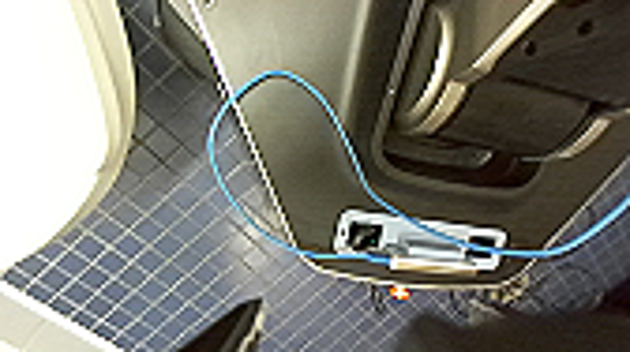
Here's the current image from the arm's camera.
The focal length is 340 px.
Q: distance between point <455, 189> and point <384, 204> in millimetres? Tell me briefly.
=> Around 80 millimeters, point to point.
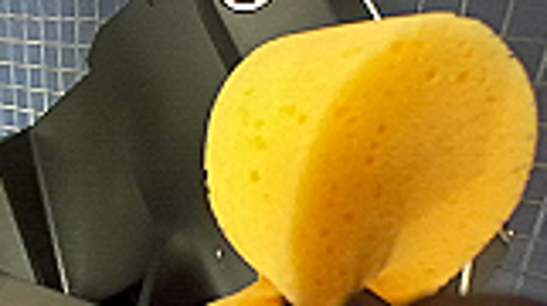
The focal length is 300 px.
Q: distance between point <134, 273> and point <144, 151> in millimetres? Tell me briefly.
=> Around 141 millimeters, point to point.
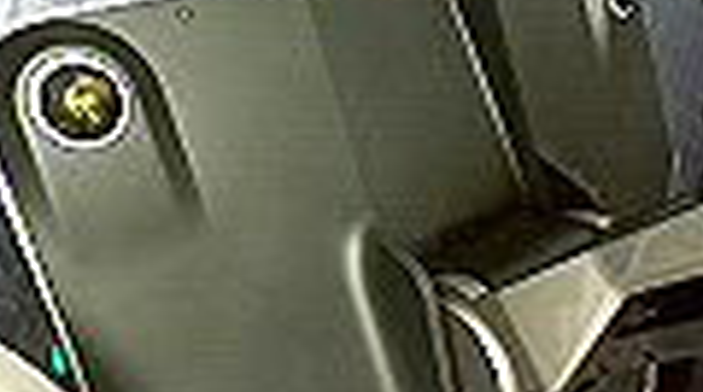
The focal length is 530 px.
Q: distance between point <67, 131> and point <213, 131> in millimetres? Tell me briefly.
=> Around 89 millimeters, point to point.
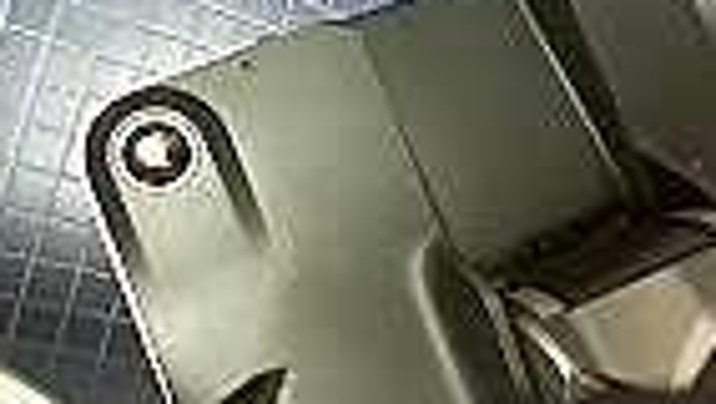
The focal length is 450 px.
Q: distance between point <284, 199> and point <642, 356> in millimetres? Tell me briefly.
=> Around 243 millimeters, point to point.
